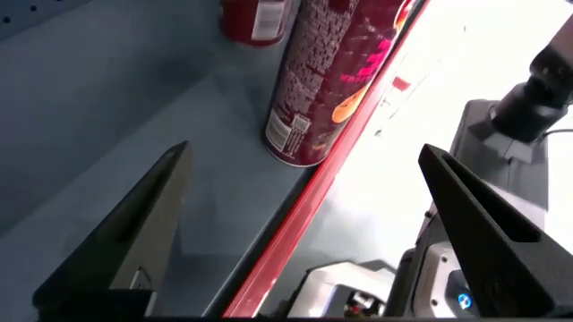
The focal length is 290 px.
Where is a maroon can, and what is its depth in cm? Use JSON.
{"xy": [345, 31], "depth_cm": 15.6}
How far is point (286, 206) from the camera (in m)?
0.24
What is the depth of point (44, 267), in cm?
18.0
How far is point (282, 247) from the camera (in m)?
0.23
